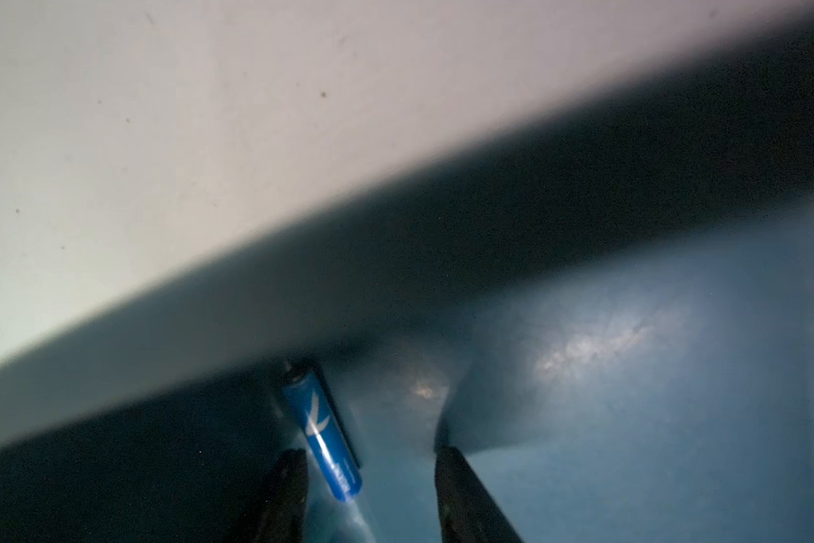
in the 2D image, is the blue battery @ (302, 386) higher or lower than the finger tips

The blue battery @ (302, 386) is higher in the 2D image.

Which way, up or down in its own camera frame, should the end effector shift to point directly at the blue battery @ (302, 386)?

To point straight at the blue battery @ (302, 386), the robot's hand shifts in its camera picture up.

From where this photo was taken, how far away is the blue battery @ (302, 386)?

The depth of the blue battery @ (302, 386) is 9.7 cm.

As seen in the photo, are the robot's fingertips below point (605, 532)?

No.

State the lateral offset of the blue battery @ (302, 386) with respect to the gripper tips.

The left-right offset of the blue battery @ (302, 386) with respect to the end effector is 2.2 cm to the left.

